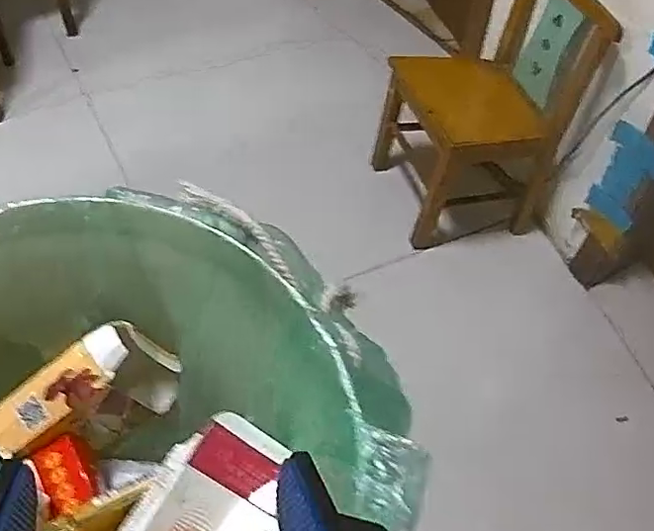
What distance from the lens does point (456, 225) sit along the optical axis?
121.7 cm

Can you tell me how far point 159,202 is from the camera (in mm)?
243

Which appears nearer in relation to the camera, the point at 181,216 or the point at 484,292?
the point at 181,216

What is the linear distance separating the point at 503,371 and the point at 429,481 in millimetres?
249

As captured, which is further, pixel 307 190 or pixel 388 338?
pixel 307 190

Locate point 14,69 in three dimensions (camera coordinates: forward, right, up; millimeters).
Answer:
(1431, -811, 558)

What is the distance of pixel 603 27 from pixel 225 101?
885 mm

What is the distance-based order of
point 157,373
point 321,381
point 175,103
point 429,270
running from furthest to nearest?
point 175,103 → point 429,270 → point 157,373 → point 321,381

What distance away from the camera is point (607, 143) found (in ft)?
3.304

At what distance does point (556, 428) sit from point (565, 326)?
0.216 metres

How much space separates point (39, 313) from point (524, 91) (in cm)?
105.1

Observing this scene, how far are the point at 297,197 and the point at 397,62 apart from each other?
34.0 cm

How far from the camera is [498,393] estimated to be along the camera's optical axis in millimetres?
998

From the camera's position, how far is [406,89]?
107.4cm

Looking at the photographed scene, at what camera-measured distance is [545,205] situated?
1.203 m

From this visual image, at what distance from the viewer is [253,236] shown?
9.39 inches

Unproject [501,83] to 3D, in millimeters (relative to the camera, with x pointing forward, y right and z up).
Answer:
(1117, 353, 351)

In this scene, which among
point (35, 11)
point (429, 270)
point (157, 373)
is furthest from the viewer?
point (35, 11)

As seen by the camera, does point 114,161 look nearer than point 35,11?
Yes

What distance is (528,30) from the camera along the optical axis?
1.068 metres

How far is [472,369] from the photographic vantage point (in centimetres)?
102.0

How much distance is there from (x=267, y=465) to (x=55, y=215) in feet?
0.461

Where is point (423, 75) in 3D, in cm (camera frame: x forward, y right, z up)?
(109.1, 19.4, 35.0)
